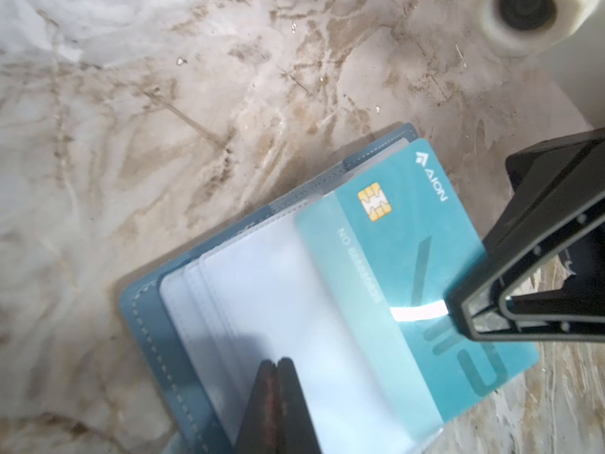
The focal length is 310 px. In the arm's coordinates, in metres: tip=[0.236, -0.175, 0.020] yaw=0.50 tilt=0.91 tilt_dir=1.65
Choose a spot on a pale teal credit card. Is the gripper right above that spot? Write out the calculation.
Pale teal credit card: pixel (391, 238)
Spot straight below the gripper: (259, 370)
Offset right in the picture ≈ 0.034 m
Offset up in the picture ≈ 0.039 m
Picture right, in the arm's axes = (cos(yaw), sin(yaw)) = (cos(0.50), sin(0.50)) = (0.878, 0.479)
Picture up, in the arm's axes = (-sin(yaw), cos(yaw)) = (-0.479, 0.878)
Move = offset right × picture right + offset up × picture up = 0.034 × (0.878, 0.479) + 0.039 × (-0.479, 0.878) = (0.011, 0.051) m
Target = tip + move = (0.236, -0.175) + (0.011, 0.051) = (0.247, -0.124) m
Length of the move = √(0.011² + 0.051²) = 0.052 m
Lined up (within 0.02 m)? 0.052 ≥ 0.02, so no
